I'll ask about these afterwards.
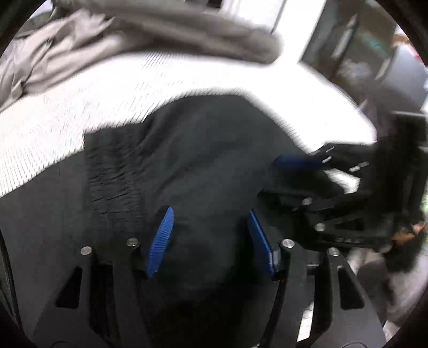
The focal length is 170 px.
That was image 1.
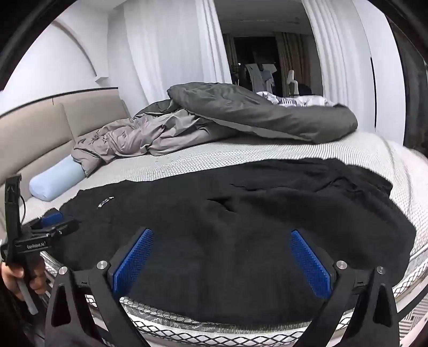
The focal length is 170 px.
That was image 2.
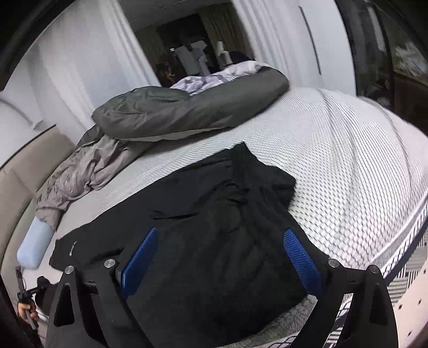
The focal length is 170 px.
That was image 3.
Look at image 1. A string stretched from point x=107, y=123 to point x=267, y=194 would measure 26.1cm.
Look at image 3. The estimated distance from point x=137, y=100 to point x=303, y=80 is 176.4cm.
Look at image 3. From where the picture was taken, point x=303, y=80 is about 145.0cm away.
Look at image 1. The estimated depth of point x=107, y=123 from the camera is 22.8cm.
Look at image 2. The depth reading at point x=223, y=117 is 66.9cm.
